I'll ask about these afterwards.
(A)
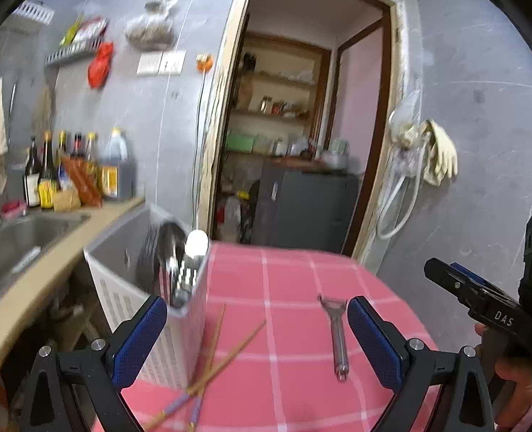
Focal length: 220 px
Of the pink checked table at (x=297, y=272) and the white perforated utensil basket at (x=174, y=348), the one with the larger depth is the pink checked table.
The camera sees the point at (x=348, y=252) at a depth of 104 cm.
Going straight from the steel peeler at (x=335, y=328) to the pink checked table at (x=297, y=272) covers 15 cm.
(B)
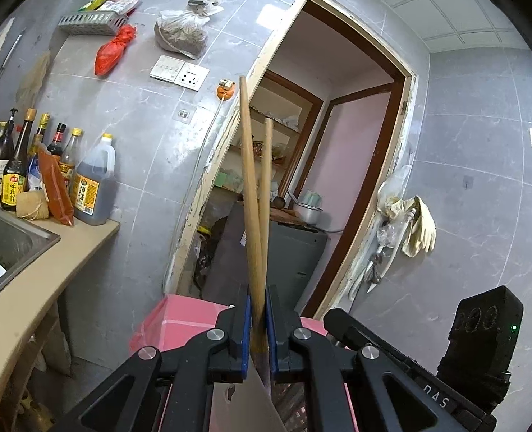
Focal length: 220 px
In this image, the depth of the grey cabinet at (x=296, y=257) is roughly 128 cm.
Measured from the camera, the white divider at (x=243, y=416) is 9 cm away.
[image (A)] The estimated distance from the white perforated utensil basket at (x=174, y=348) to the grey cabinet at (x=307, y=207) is 115 cm.
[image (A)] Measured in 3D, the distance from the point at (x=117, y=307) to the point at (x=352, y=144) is 159 cm.
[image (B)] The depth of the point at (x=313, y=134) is 199 cm.
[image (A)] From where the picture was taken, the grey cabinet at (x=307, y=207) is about 124 cm away.
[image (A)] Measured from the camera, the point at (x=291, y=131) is 206 cm away.
